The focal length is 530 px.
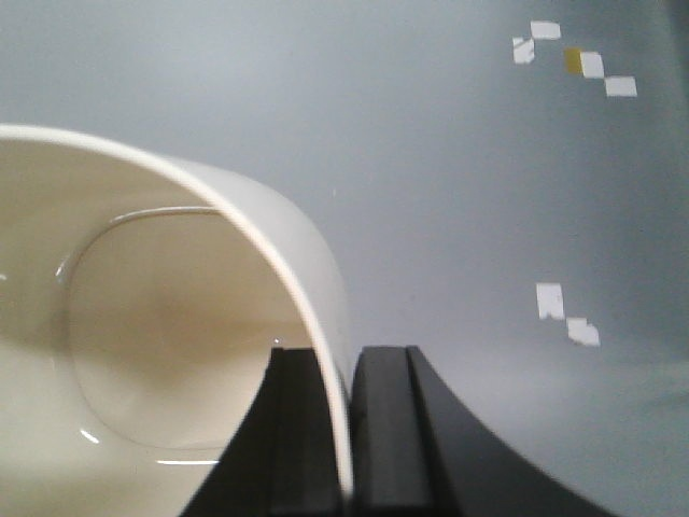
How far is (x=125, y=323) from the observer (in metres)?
0.18

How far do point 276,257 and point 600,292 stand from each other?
109.6 cm

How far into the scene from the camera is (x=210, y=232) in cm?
16.9

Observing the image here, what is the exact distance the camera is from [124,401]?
0.17 m

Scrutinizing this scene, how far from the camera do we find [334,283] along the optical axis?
0.16 m

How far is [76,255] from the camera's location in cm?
16.7

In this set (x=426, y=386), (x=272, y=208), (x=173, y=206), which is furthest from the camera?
(x=173, y=206)

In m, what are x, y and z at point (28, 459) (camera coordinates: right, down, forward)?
(-0.095, 0.066, 0.162)

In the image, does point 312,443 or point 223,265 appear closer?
point 312,443

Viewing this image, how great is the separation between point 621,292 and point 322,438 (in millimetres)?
1118

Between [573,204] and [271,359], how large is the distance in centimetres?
108.7

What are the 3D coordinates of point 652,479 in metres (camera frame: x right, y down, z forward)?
(0.631, 0.489, 1.094)

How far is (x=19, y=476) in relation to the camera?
157mm

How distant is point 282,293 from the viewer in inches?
6.87

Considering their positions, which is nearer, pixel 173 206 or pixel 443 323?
pixel 173 206

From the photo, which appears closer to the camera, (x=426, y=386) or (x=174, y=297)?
(x=426, y=386)

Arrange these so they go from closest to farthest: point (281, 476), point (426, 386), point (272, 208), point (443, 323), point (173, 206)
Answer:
point (281, 476)
point (426, 386)
point (272, 208)
point (173, 206)
point (443, 323)

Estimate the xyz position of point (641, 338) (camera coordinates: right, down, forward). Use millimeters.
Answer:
(621, 205, 1123)

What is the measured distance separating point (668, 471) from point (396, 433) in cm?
129.1

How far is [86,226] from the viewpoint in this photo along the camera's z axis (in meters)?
0.16

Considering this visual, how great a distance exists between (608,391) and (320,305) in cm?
115.5

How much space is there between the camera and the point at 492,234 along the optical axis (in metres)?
1.07

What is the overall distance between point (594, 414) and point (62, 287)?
114.2 centimetres
